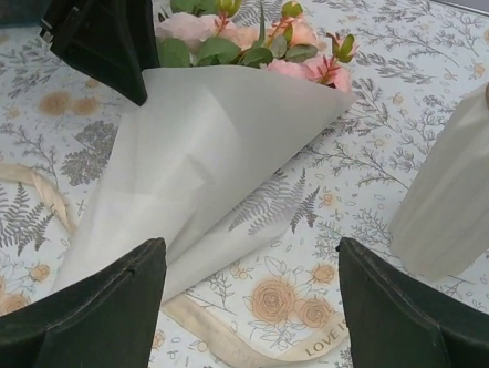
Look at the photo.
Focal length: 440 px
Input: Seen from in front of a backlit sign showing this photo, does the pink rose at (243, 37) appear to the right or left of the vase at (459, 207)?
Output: left
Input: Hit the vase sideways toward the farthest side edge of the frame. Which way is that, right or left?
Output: left
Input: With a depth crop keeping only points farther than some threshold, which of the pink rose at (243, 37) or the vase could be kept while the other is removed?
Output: the pink rose
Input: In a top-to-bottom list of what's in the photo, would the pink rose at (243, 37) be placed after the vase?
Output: no
